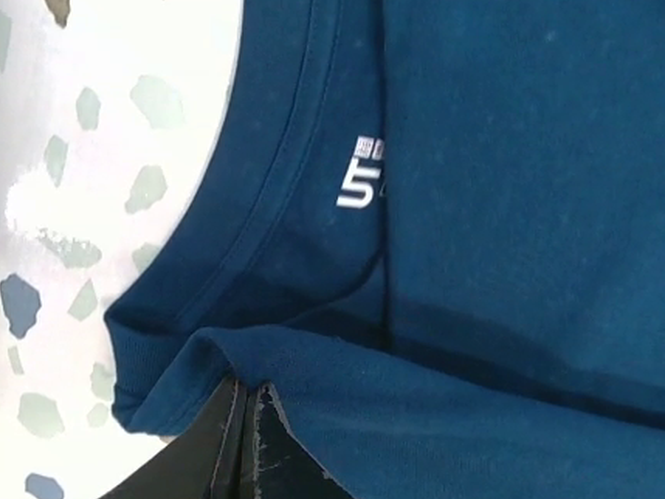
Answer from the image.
Q: If you measured straight from point (526, 110) to point (73, 381) with a ruler, what would you get? I need it in centimeters.
A: 16.8 centimetres
Q: Can you tell if point (73, 381) is more than 48 centimetres away from the camera? Reply YES or NO.
A: NO
Q: What distance separates point (481, 166) from the camera? I need it in centimeters.
A: 19.0 centimetres
Q: So how far away from us is point (118, 313) in this picture? I need it in centimeters.
A: 18.9 centimetres
Q: Report the depth value at point (512, 107). I need it in centimeters.
A: 18.6 centimetres
Q: what depth is point (520, 426) at
I need it in centimeters.
A: 20.5 centimetres
Q: Could you estimate how far point (211, 312) is from the camera? I need it in centimeters.
A: 19.2 centimetres
Q: Point (526, 110) is how far from the camera? I need it in centimeters.
A: 18.7 centimetres
